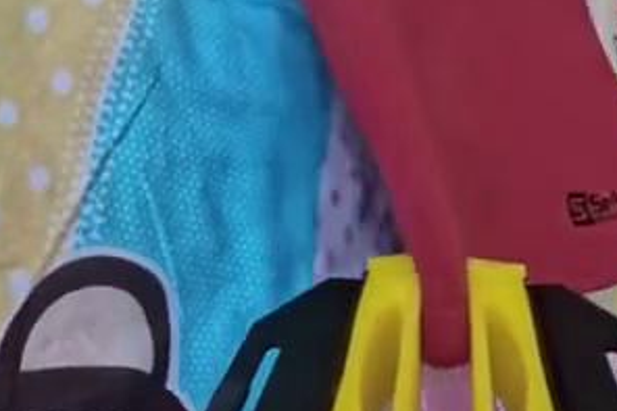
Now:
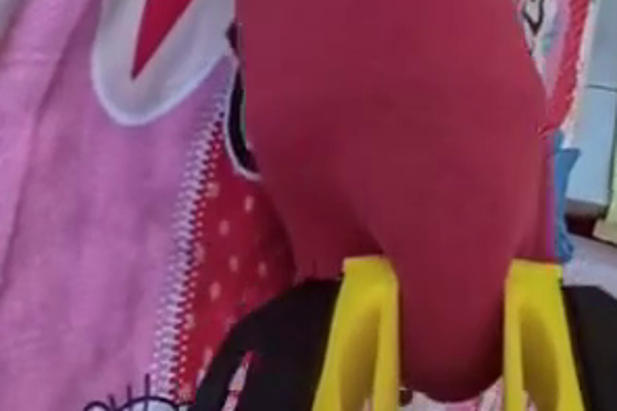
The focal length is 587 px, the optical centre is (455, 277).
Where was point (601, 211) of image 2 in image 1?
out of view
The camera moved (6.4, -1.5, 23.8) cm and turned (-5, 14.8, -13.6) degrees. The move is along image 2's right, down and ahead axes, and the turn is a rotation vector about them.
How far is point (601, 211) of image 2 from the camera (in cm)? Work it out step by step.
Match in image 1: out of view, so can't triangulate
Estimated depth ≈ 248.7 cm
